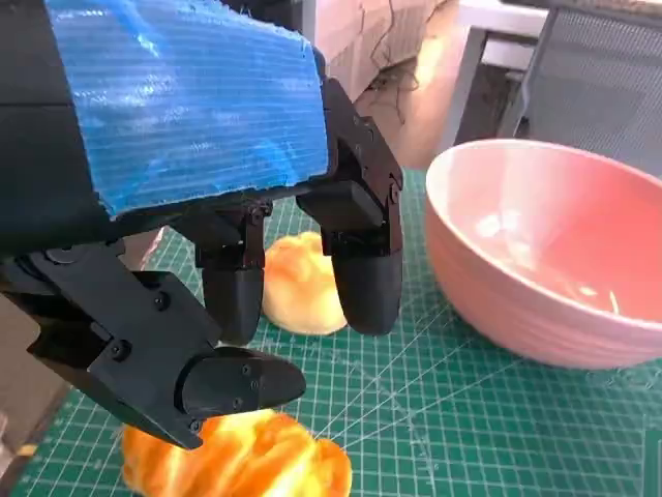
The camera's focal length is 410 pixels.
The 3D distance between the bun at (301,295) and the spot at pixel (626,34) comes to 100.6cm.
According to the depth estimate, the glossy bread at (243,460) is 17.5cm from the camera.
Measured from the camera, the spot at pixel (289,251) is 28.0cm away.
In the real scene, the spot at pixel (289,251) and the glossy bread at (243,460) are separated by 13.9cm, point to point.
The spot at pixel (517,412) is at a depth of 25.4cm.
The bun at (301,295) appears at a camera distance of 26.6cm.
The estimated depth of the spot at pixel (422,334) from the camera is 29.5cm.
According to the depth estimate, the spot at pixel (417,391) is 25.9cm from the camera.
